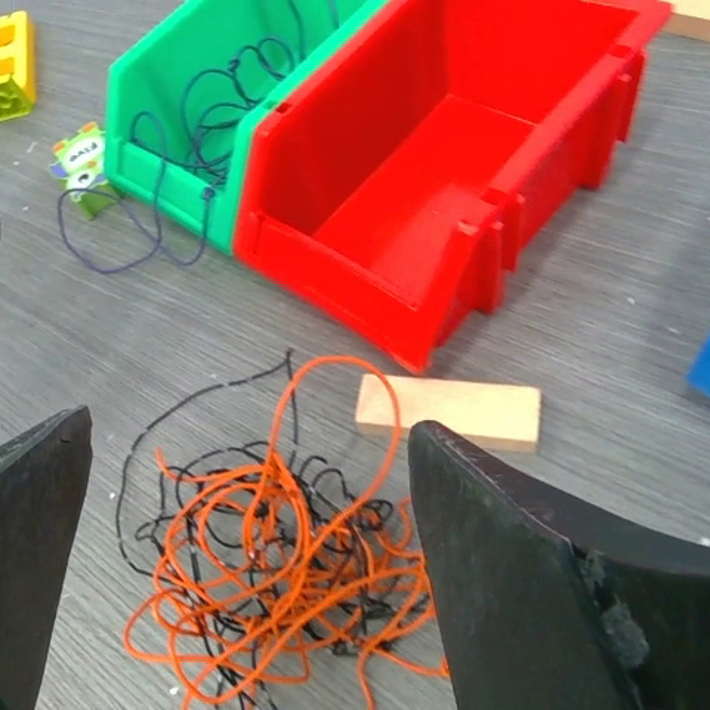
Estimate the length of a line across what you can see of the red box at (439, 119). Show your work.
Physical size ≈ 12.9 cm
Edge pixels: (347, 43), (553, 214)
Size in pixels = √((553 − 347)² + (214 − 43)²) = 268 px
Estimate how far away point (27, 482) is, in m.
0.110
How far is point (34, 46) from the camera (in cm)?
56.6
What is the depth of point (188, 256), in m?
0.381
